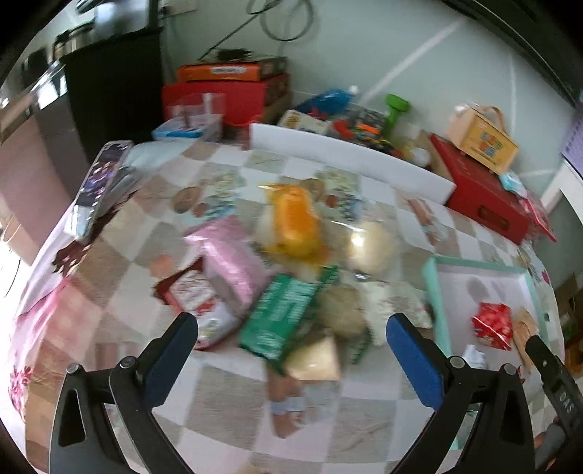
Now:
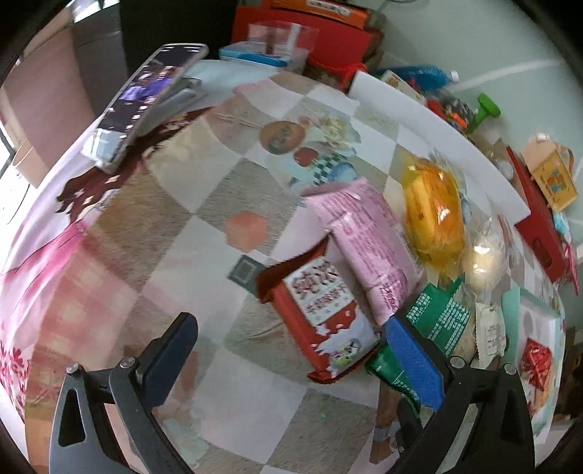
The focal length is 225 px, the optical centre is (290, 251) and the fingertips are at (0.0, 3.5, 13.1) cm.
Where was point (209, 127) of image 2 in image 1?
[137, 204]
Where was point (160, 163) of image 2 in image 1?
[108, 233]
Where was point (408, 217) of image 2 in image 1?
[275, 231]
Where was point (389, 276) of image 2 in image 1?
[238, 274]
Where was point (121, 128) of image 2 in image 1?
[87, 212]
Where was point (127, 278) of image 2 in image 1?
[97, 302]
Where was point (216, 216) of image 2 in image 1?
[145, 261]
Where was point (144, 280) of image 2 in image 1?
[106, 303]
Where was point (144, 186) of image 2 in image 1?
[102, 248]
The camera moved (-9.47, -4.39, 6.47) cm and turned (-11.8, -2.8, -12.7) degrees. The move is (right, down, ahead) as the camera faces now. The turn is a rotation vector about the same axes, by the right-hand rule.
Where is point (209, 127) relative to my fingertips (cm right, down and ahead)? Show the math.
Same point in image 1: (137, 204)
Lens distortion: too large to triangulate
Depth ≈ 15.6 cm
Right of the camera ≈ -6.6 cm
Down from the camera ≈ -10.1 cm
Offset = (right, down, depth) − fingertips = (-6.6, -10.1, 15.6) − (0.0, 3.5, 13.1) = (-6.6, -13.6, 2.5) cm
Between the fingers? no
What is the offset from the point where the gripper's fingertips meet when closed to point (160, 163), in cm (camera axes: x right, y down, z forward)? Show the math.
Same point in image 1: (108, 233)
Lens distortion: too large to triangulate
Depth ≈ 12.5 cm
Right of the camera ≈ -8.8 cm
Down from the camera ≈ -5.9 cm
Offset = (right, down, depth) − fingertips = (-8.8, -5.9, 12.5) − (0.0, 3.5, 13.1) = (-8.8, -9.4, -0.6) cm
Between the fingers? no
